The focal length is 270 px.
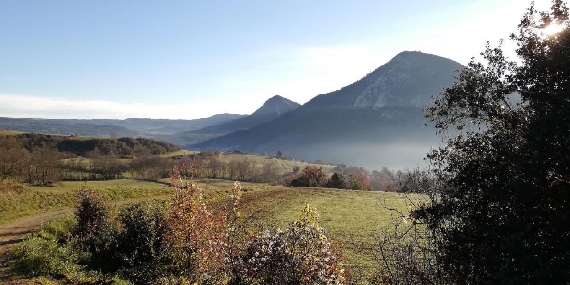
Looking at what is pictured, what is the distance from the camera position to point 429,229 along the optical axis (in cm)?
838

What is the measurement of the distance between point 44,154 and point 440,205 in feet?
184

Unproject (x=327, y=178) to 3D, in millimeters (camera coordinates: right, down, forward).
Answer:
(10869, 9180, 68750)

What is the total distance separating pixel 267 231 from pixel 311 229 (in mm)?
1966

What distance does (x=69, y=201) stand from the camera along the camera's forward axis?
1192 inches

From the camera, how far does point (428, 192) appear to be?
30.0 ft

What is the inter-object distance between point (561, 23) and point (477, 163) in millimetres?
4430

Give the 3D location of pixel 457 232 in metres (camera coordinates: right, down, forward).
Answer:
(4.80, 2.50, 7.59)

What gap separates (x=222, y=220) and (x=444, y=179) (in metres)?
8.35

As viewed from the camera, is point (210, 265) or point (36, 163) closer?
point (210, 265)

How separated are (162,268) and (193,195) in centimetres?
381

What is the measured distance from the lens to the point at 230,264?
870 centimetres

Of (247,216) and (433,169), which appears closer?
(433,169)

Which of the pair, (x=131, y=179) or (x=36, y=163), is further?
(x=131, y=179)

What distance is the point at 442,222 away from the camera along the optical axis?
8375 mm

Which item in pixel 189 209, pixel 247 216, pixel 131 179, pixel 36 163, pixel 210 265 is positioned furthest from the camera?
pixel 131 179

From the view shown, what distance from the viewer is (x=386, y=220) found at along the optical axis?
31.1 m

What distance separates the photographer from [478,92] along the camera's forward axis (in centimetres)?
1005

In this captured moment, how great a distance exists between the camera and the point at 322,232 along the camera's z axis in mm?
8570

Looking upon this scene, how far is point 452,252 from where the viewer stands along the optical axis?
7.52 metres

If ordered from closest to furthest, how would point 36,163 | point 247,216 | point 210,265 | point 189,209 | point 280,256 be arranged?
point 280,256, point 210,265, point 189,209, point 247,216, point 36,163

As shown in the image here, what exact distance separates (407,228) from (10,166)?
50002 millimetres

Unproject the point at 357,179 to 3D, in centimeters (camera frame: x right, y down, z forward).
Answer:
(1771, 894, 6612)
